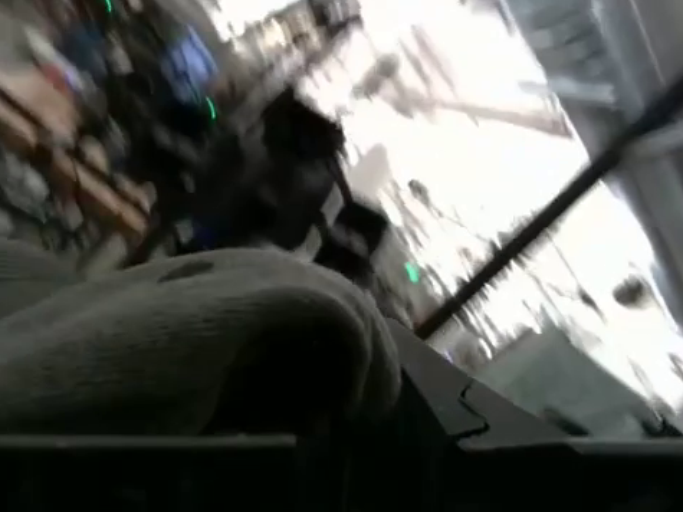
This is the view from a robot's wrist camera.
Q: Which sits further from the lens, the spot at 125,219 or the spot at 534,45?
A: the spot at 534,45
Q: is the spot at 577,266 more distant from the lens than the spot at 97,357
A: yep
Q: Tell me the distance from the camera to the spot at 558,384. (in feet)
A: 7.5 ft
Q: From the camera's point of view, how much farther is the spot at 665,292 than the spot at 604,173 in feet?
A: 8.9 ft
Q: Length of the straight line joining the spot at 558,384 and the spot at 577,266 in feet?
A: 5.4 ft
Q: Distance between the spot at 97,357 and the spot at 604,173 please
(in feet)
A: 2.5 ft
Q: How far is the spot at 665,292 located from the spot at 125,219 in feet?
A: 11.7 ft
